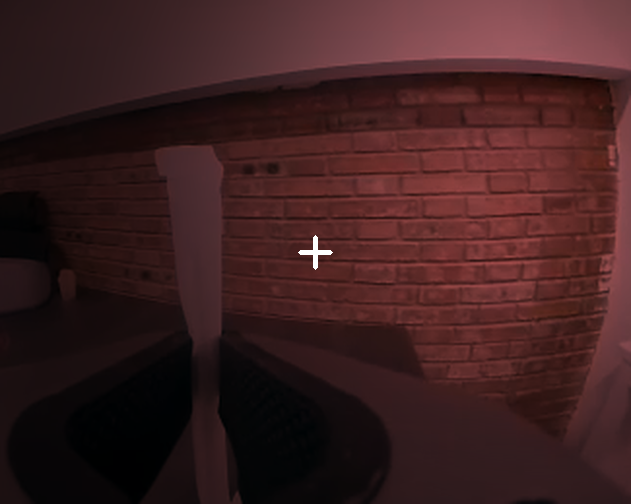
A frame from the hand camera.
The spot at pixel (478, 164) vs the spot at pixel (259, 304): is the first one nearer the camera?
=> yes
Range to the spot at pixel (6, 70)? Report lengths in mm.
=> approximately 606 mm
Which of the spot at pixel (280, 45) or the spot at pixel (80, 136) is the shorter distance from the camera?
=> the spot at pixel (280, 45)
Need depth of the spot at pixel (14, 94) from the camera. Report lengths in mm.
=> approximately 631 mm
